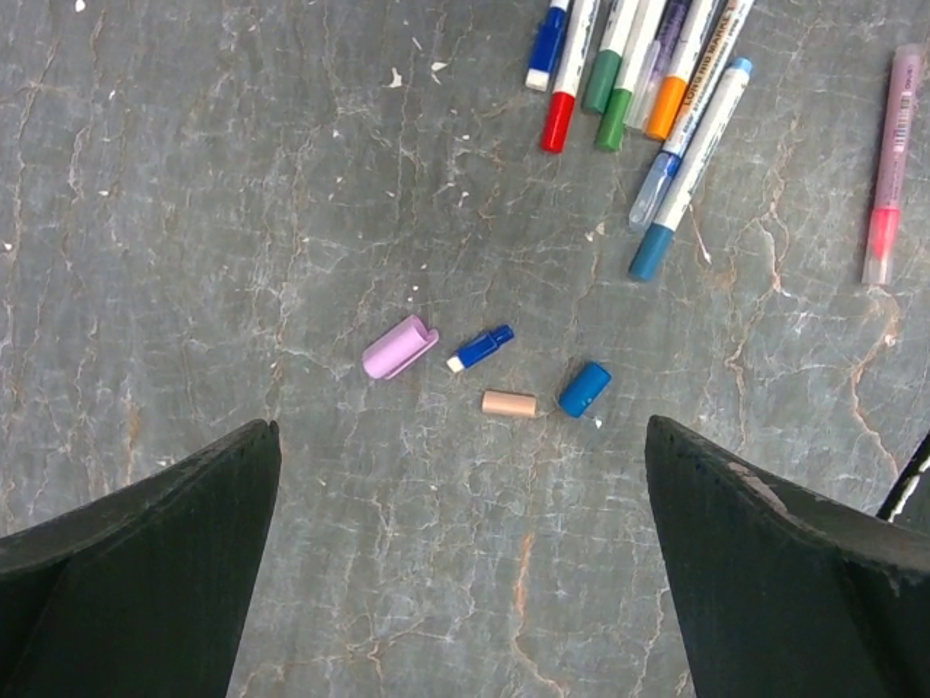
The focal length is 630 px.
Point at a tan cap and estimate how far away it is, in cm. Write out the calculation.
Pixel: (509, 406)
Opposite edges: (481, 401), (536, 407)
Size in pixels = sqrt((536 - 481)^2 + (407 - 401)^2) = 55 px
Physical size ≈ 3.2 cm
Depth = focal length * physical size / size in pixels = 630 * 3.2 / 55 = 36.7 cm
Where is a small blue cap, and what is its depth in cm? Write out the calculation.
Pixel: (483, 348)
Opposite edges: (449, 367), (510, 328)
Size in pixels = sqrt((510 - 449)^2 + (367 - 328)^2) = 72 px
Physical size ≈ 4.1 cm
Depth = focal length * physical size / size in pixels = 630 * 4.1 / 72 = 35.9 cm
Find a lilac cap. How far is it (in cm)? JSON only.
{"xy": [401, 351], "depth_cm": 35.5}
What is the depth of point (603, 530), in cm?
37.2
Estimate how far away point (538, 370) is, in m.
0.365
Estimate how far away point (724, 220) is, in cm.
33.9
